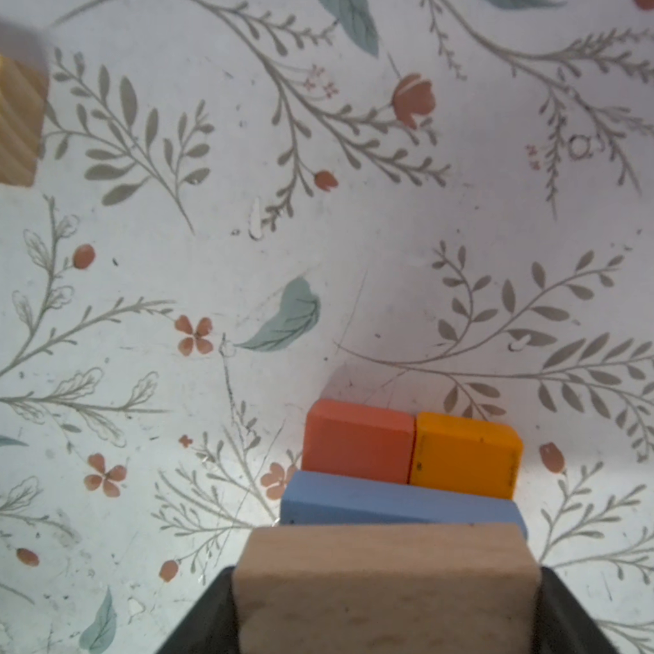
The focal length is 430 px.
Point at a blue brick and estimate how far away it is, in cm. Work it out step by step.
Pixel: (397, 502)
Edge pixels: (281, 497), (519, 510)
Size in pixels = √((519 - 281)² + (510 - 497)²) = 238 px
Real size ≈ 6.0 cm
Distance from the camera = focal length × real size / size in pixels = 430 × 6.0 / 238 = 10.8 cm
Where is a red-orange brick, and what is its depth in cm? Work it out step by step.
Pixel: (357, 439)
Edge pixels: (304, 433), (413, 449)
Size in pixels = √((413 - 304)² + (449 - 433)²) = 110 px
Real size ≈ 3.0 cm
Distance from the camera = focal length × real size / size in pixels = 430 × 3.0 / 110 = 11.7 cm
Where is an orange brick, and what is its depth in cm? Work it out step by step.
Pixel: (466, 452)
Edge pixels: (414, 448), (520, 464)
Size in pixels = √((520 - 414)² + (464 - 448)²) = 107 px
Real size ≈ 2.8 cm
Distance from the camera = focal length × real size / size in pixels = 430 × 2.8 / 107 = 11.3 cm
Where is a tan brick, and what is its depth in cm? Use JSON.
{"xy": [387, 626], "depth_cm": 8.5}
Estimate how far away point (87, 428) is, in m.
0.14
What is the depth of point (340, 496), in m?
0.11
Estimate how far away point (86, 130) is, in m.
0.12
